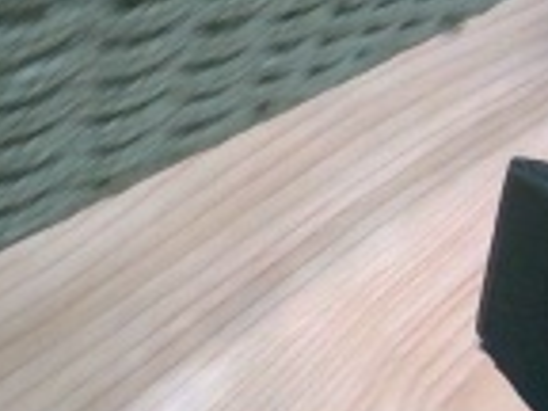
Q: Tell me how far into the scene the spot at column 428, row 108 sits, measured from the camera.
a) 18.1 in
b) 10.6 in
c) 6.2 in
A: b)
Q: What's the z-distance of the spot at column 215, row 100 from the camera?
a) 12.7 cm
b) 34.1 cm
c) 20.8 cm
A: c)
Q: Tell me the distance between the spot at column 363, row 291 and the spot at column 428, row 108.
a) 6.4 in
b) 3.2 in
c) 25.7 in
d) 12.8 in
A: b)
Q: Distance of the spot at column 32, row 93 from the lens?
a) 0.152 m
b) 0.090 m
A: a)
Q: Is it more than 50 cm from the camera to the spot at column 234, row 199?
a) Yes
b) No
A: b)
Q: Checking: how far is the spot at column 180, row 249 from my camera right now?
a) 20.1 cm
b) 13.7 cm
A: a)
